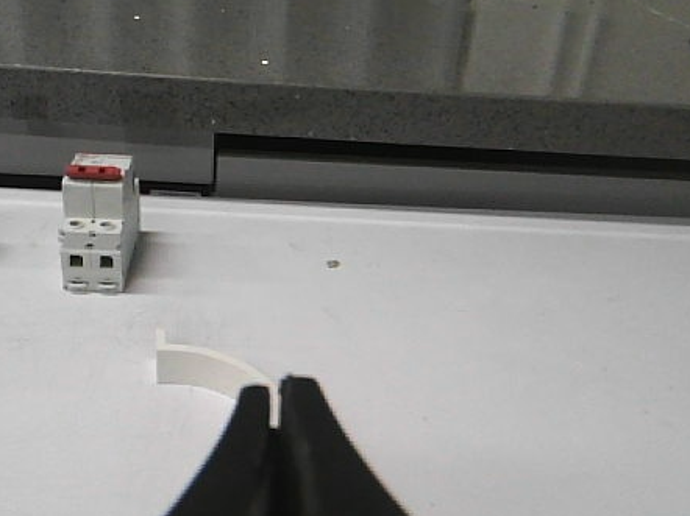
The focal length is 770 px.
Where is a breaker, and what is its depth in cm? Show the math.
Location: (100, 226)
Edge pixels: (99, 155), (99, 292)
Size in pixels = 292 - 155 = 137 px
Physical size ≈ 8.3 cm
Depth = focal length × physical size / size in pixels = 770 × 8.3 / 137 = 46.6 cm
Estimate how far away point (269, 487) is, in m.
0.087
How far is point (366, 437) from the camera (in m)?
0.373
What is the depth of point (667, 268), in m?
0.544
